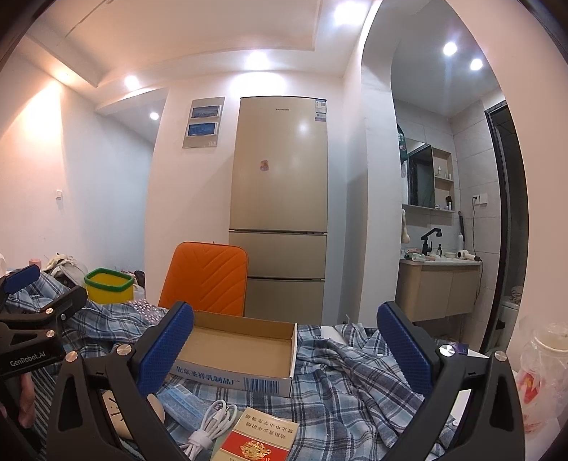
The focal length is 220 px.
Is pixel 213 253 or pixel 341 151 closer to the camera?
pixel 213 253

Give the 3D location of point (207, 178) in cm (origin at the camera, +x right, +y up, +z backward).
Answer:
(-61.1, 41.9, -166.5)

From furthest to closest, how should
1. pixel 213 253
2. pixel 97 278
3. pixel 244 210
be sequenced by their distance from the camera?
1. pixel 244 210
2. pixel 213 253
3. pixel 97 278

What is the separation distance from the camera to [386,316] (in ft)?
0.31

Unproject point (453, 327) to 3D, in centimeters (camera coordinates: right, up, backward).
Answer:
(163.4, -91.3, -151.0)

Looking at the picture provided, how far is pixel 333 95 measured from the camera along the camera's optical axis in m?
1.68

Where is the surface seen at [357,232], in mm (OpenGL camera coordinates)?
(476, -9, -1380)

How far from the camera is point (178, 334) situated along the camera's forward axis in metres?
0.09

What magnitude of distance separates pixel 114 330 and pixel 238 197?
93.3 centimetres

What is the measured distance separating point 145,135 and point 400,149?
136.92 inches

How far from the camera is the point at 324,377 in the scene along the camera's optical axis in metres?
0.28

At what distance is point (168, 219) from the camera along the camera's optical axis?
1663 millimetres

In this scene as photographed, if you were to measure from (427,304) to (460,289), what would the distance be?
1.100 feet

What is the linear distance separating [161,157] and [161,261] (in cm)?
90.7

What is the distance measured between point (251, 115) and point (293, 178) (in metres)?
0.46

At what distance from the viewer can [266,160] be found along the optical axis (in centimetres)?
115.2

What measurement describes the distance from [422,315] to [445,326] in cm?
87.9

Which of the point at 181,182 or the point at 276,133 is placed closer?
the point at 276,133

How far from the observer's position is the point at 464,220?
156.7 centimetres

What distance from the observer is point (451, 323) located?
1.56 meters

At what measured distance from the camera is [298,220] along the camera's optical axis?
1.15 metres

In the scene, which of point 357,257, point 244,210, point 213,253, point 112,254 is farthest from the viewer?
point 112,254
